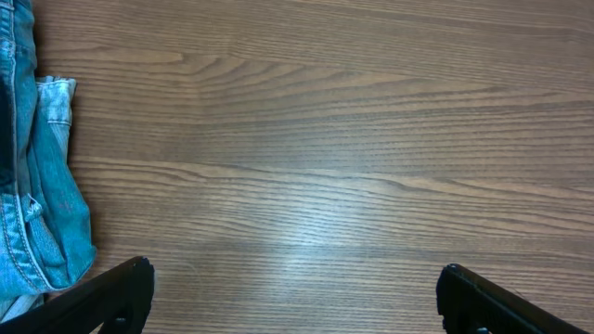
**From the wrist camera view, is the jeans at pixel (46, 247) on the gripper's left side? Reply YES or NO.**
YES

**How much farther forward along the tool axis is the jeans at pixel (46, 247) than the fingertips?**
Roughly 8.6 cm.

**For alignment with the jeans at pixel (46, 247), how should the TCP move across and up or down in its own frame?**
Left 16.8 cm, then down 6.4 cm.

